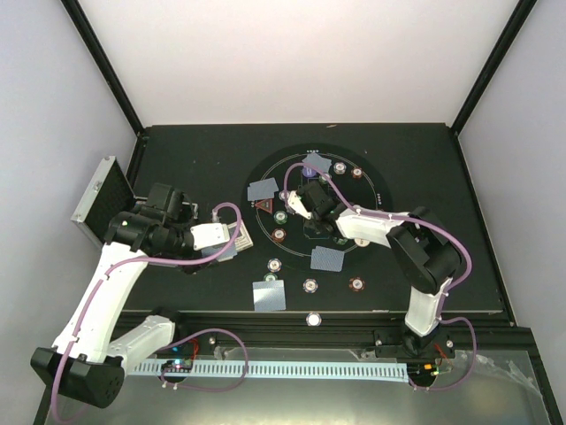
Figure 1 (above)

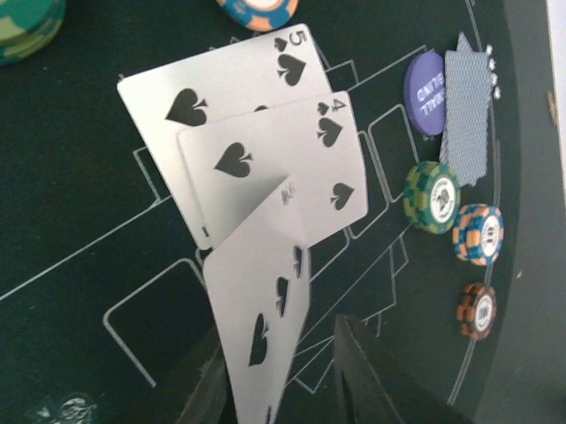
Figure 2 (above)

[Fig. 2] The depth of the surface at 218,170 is 0.12 m.
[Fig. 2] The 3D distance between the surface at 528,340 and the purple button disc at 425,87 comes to 0.30 m.
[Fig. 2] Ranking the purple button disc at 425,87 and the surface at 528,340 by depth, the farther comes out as the surface at 528,340.
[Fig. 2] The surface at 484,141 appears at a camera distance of 0.25 m.
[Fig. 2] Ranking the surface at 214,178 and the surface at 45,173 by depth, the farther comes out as the surface at 214,178.
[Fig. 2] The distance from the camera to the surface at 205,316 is 0.13 m.
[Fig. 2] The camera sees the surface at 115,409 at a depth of 0.11 m.
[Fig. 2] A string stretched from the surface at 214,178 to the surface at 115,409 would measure 0.08 m.
